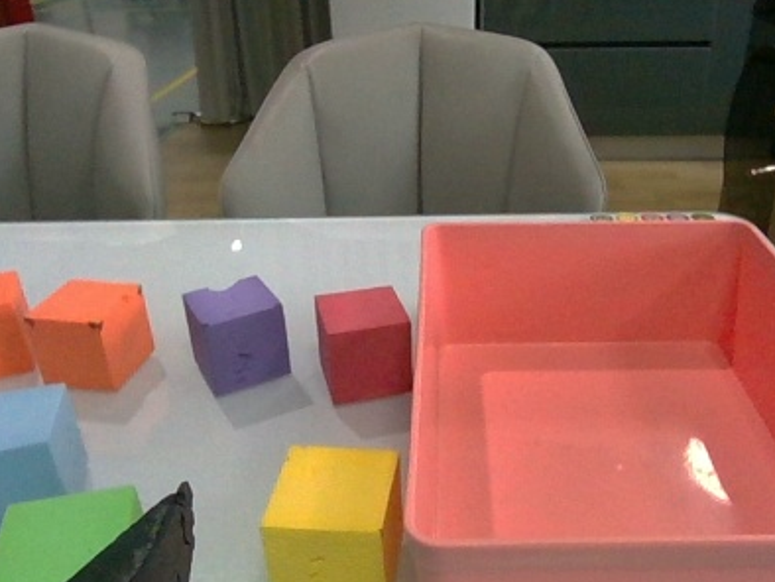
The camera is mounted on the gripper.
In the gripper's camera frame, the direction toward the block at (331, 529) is down.
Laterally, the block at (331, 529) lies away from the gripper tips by 2.1 inches left.
